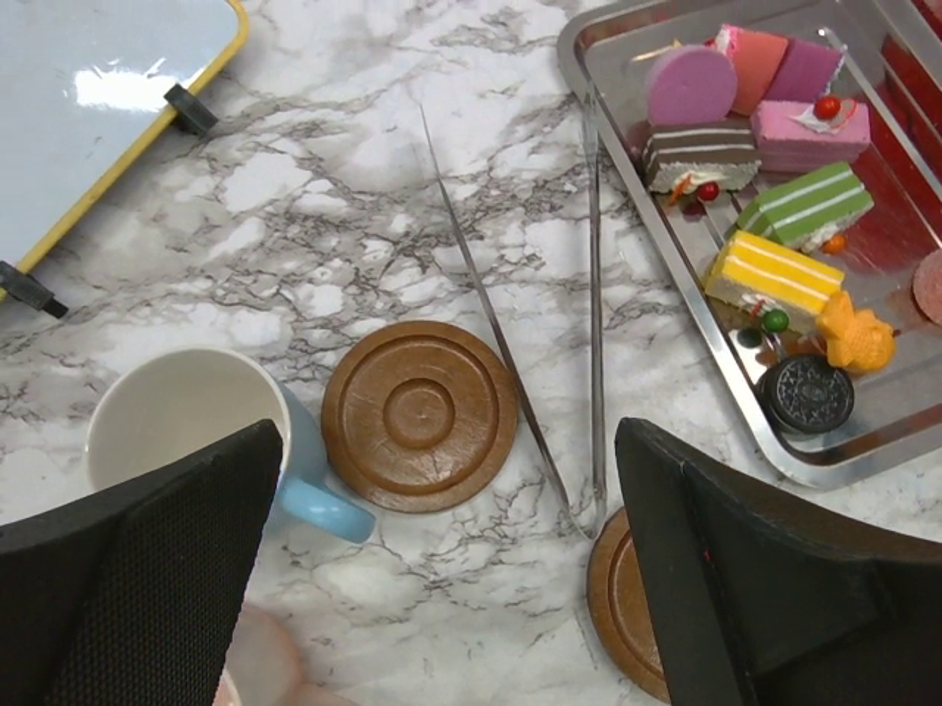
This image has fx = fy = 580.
Query: If the blue cup at (184,397) were stacked directly on top of the round pink cake at (692,80), which way would the blue cup at (184,397) have to shift sideways in the image: right or left?
1. left 2. right
Result: 2
Query: Using pixel coordinates with the origin at the top-left corner, does the round pink cake at (692,80) have a smaller x value than the blue cup at (184,397)?
1. no 2. yes
Result: 1
